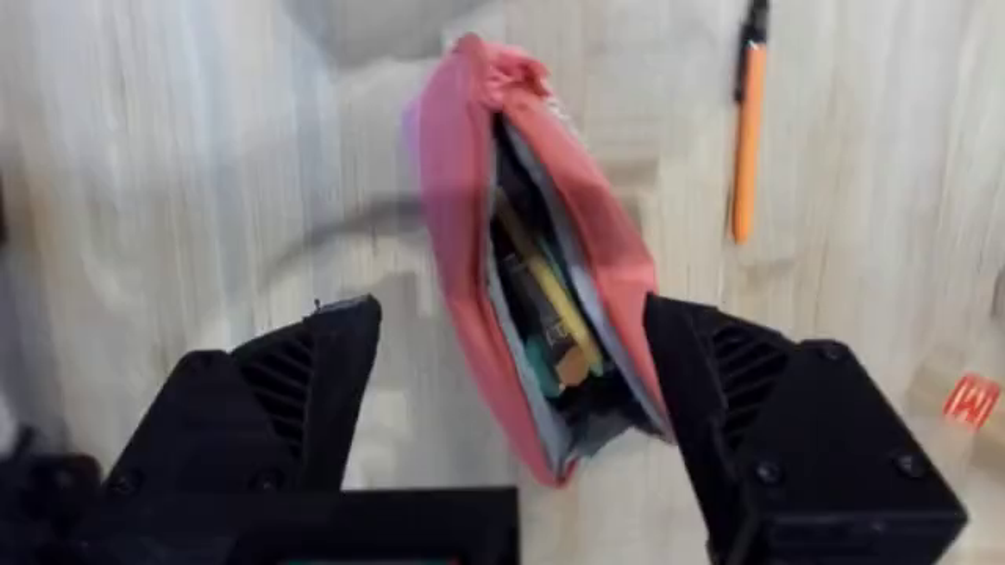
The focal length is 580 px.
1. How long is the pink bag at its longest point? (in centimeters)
21.7 centimeters.
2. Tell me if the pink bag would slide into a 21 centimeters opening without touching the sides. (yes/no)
Yes.
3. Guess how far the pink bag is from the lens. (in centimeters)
23.5 centimeters.
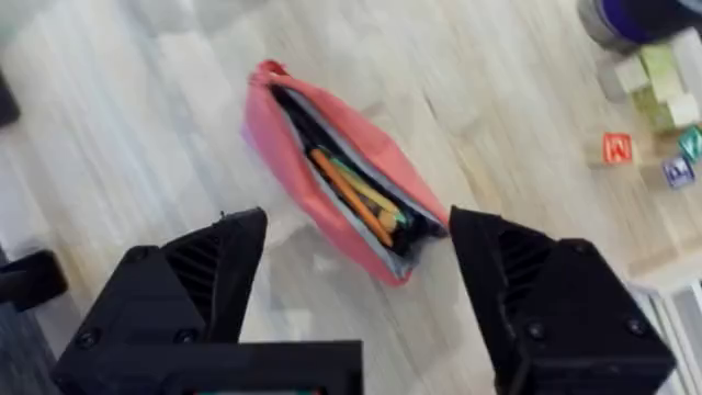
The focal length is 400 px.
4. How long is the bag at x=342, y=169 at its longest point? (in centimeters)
21.6 centimeters.
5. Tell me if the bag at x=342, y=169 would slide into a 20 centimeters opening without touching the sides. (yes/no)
Yes.
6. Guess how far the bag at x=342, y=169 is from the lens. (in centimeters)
37.7 centimeters.
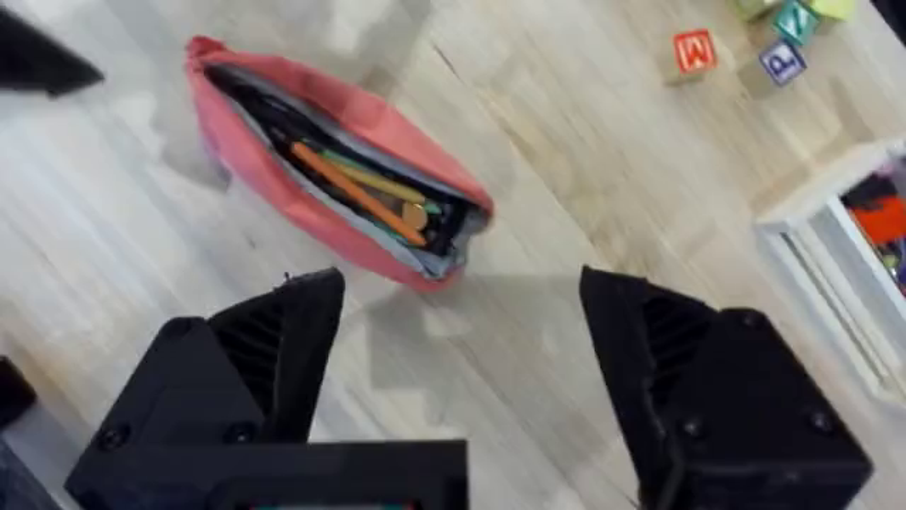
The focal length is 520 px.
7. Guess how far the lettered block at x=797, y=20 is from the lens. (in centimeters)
39.9 centimeters.
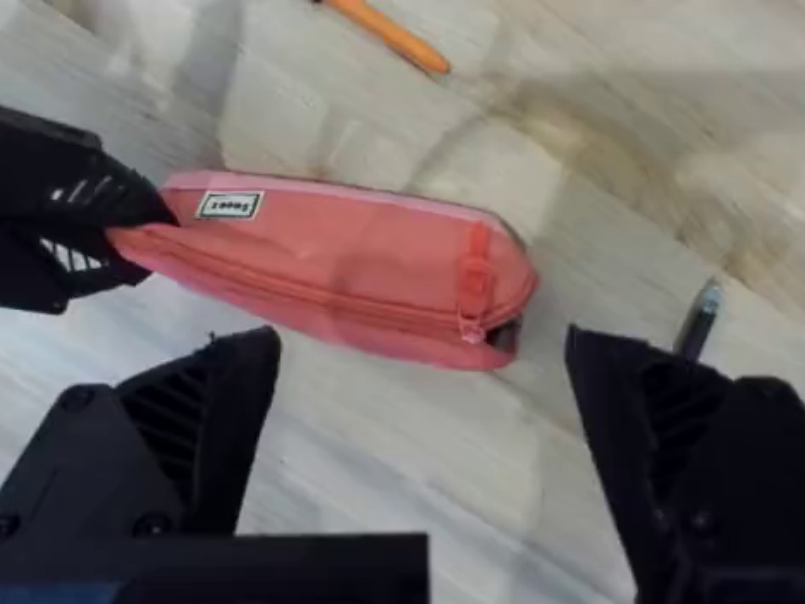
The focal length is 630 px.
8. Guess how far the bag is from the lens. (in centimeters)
31.8 centimeters.
